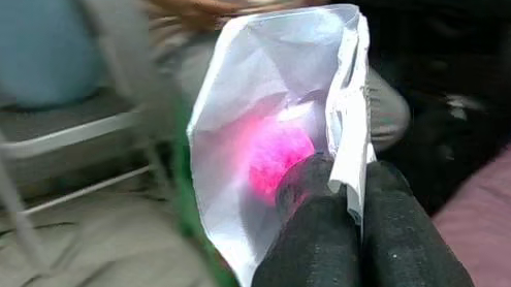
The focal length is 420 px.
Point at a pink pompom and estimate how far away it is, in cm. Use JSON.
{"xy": [280, 146], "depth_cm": 12.1}
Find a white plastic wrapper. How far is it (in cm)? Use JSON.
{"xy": [289, 68], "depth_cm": 12.2}
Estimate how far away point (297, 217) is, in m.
0.069
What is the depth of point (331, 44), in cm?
12.0
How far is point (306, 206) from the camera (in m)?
0.070
